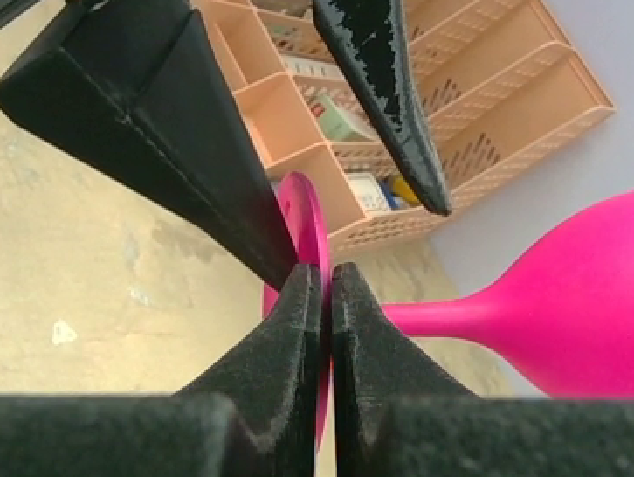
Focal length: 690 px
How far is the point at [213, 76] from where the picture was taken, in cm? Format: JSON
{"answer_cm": 17.6}
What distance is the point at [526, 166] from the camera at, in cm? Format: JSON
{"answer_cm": 76.6}
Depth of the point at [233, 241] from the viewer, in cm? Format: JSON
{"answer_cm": 16.1}
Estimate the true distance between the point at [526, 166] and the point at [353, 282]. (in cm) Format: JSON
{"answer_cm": 68.3}
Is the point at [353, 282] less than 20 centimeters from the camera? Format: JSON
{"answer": true}
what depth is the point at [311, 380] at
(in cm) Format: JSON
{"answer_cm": 8.6}
